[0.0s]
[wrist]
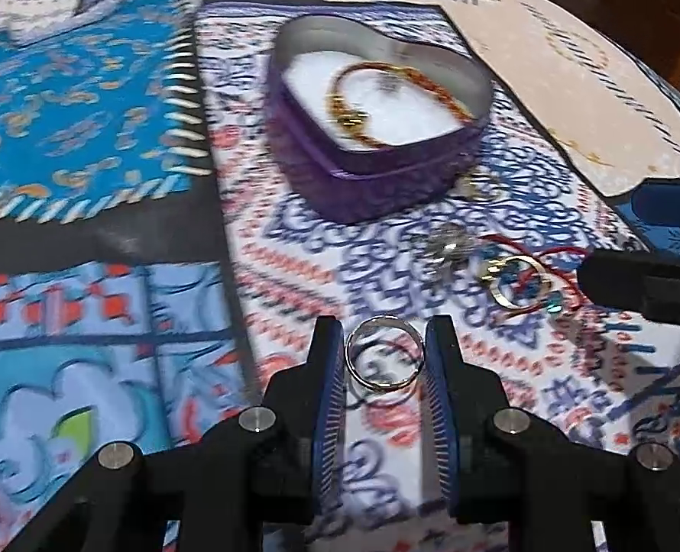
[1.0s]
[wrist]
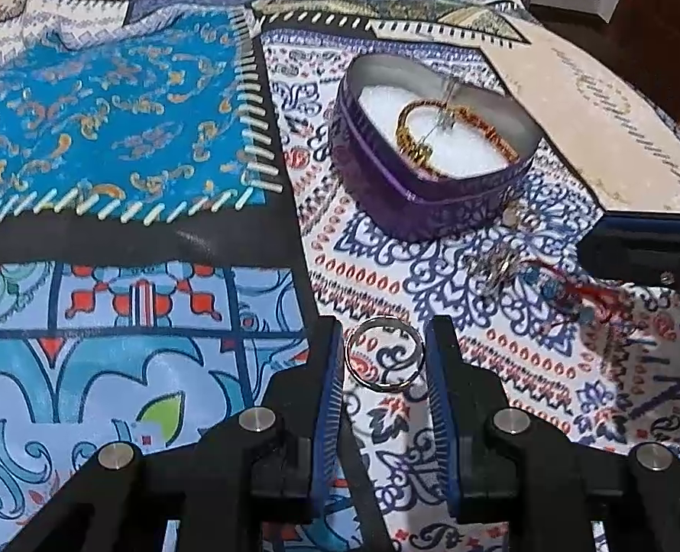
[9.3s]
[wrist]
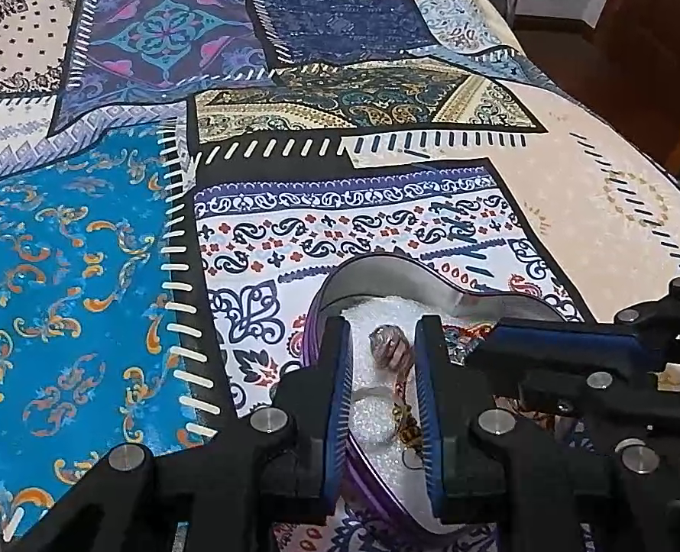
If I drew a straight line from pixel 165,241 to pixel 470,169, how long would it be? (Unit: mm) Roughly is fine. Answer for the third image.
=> approximately 170 mm
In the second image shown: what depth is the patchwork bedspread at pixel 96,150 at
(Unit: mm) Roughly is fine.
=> approximately 200 mm
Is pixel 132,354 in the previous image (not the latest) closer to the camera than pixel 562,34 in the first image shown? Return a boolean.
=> true
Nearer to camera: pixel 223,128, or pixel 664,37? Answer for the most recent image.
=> pixel 223,128
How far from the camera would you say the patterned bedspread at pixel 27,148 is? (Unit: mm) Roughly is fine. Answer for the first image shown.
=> approximately 178 mm
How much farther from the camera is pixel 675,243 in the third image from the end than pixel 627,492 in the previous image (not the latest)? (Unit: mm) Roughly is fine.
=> 109 mm
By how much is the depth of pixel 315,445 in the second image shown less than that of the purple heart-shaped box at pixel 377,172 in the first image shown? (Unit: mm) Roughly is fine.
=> 72 mm
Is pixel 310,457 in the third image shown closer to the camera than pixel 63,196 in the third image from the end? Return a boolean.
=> true
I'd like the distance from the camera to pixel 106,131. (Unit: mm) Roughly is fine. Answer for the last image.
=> approximately 284 mm
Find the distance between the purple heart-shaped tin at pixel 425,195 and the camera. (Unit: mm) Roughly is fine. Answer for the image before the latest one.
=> approximately 174 mm
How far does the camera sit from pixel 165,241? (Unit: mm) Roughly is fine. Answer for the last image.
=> approximately 202 mm
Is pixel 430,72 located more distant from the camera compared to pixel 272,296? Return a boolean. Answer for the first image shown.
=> true
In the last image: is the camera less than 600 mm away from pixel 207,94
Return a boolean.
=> true
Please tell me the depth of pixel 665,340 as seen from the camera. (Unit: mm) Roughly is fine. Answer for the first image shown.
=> approximately 141 mm
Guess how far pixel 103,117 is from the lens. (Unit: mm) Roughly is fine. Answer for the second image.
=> approximately 217 mm
